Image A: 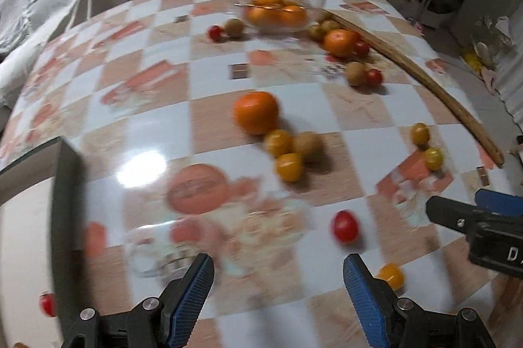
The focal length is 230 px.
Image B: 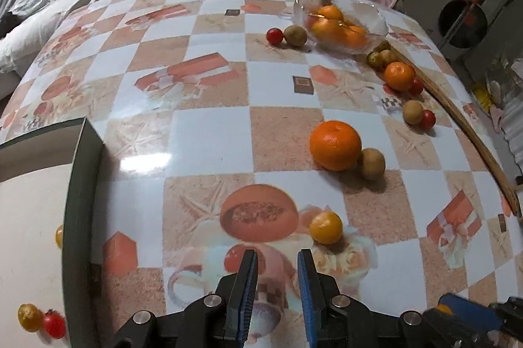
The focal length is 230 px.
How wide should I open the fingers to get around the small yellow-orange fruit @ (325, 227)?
I'd put it at 0.023 m.

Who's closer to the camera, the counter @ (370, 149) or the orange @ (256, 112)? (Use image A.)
The orange, I think.

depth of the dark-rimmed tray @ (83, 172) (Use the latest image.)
About 0.123 m from the camera.

